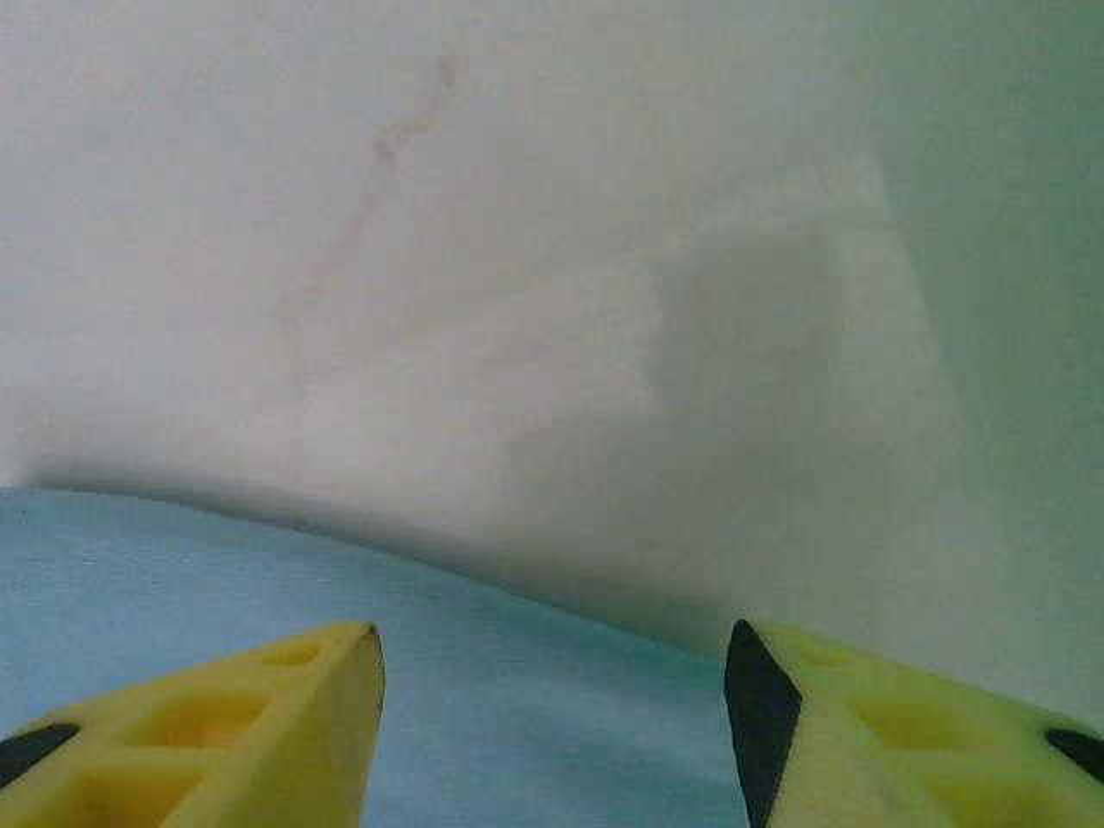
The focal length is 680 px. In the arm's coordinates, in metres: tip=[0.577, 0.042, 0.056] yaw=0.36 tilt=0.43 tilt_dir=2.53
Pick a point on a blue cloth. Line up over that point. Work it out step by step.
Blue cloth: at (530, 715)
Spot straight below the gripper: (599, 581)
Error right in the picture ≈ -0.012 m
Error up in the picture ≈ -0.027 m
Picture right, in the arm's axes = (cos(yaw), sin(yaw)) = (cos(0.36), sin(0.36)) = (0.936, 0.352)
Picture up, in the arm's axes = (-sin(yaw), cos(yaw)) = (-0.352, 0.936)
Move = error right × picture right + error up × picture up = -0.012 × (0.936, 0.352) + (-0.027) × (-0.352, 0.936) = (-0.002, -0.029) m
Goal = tip + move = (0.577, 0.042) + (-0.002, -0.029) = (0.575, 0.013) m
Distance to move = √((-0.002)² + (-0.029)²) = 0.029 m
Lined up to begin with (within 0.02 m)? 0.029 ≥ 0.02, so no
